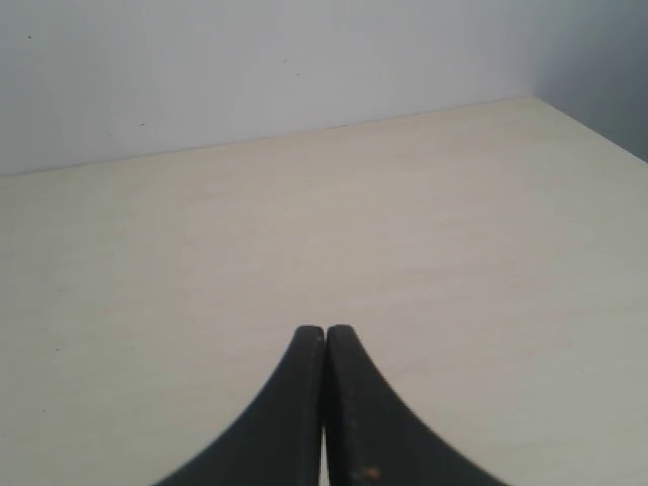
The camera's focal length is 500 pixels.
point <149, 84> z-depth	23.2 inches
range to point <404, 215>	18.8 inches
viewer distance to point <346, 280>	16.0 inches
